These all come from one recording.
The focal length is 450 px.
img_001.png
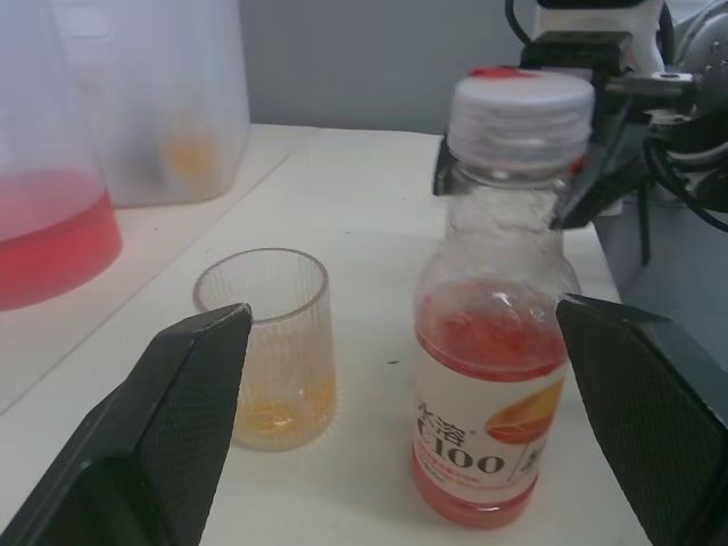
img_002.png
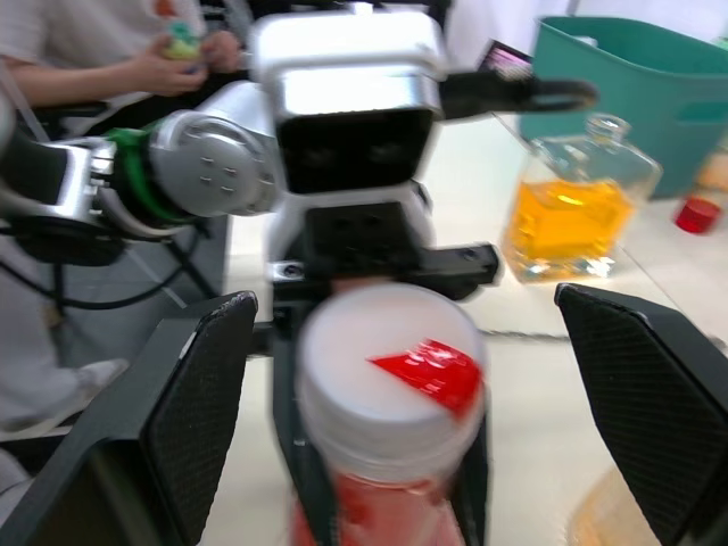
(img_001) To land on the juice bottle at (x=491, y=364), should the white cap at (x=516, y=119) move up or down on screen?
down
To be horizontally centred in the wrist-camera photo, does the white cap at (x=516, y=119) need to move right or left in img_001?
left
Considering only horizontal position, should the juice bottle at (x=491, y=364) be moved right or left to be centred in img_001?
left
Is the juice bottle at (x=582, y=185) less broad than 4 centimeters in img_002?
no
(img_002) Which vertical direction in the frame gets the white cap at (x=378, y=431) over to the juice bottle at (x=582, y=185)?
up
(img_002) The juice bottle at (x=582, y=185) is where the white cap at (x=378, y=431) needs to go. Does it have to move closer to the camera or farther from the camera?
farther
